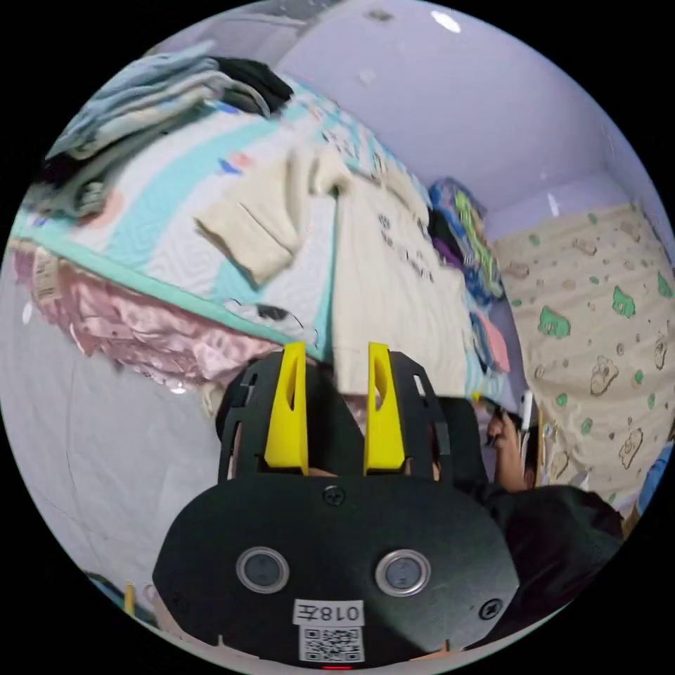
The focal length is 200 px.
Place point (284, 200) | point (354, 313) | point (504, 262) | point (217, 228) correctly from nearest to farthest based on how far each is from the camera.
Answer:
point (217, 228)
point (284, 200)
point (354, 313)
point (504, 262)

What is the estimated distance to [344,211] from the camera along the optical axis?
0.501m

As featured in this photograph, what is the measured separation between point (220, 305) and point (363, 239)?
437 mm

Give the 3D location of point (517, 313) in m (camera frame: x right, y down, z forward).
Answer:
(1.520, -0.264, 1.283)

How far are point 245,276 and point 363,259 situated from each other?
1.054 ft

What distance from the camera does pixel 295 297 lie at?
0.351 m

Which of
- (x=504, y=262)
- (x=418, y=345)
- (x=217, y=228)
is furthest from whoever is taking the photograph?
(x=504, y=262)

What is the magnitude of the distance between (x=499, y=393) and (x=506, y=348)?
0.406 meters

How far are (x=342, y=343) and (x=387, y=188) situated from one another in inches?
34.27

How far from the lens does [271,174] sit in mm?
348

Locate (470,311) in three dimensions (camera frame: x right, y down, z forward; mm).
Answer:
(961, -243, 1275)

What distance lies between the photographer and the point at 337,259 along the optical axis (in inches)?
16.74

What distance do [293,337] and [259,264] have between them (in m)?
0.151

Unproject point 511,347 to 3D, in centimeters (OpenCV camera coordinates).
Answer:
(151.2, 3.3, 136.0)

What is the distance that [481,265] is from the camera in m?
1.244

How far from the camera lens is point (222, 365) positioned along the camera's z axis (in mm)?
369

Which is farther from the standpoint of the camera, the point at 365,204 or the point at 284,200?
the point at 365,204

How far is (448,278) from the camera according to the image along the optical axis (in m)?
1.006

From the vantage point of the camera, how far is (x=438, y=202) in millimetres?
1461

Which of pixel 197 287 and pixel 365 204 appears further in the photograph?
pixel 365 204

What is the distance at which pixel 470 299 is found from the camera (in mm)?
1412

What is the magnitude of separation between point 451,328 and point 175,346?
98.3cm

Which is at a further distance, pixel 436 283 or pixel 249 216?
pixel 436 283
